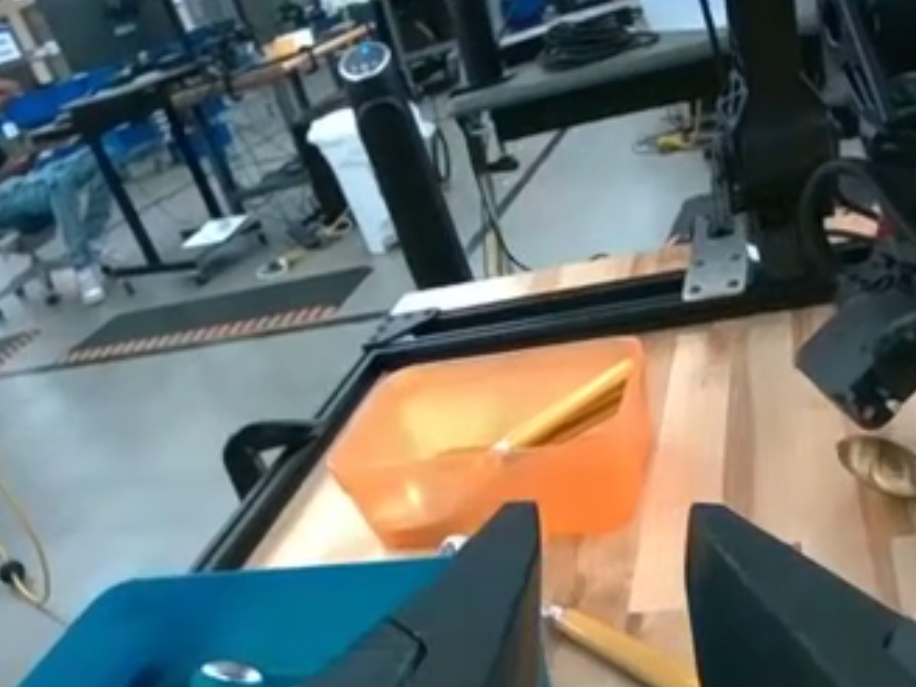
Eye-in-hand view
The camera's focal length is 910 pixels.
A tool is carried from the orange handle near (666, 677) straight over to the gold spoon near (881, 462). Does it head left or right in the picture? right
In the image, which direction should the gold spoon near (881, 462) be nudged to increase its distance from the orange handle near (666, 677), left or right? right
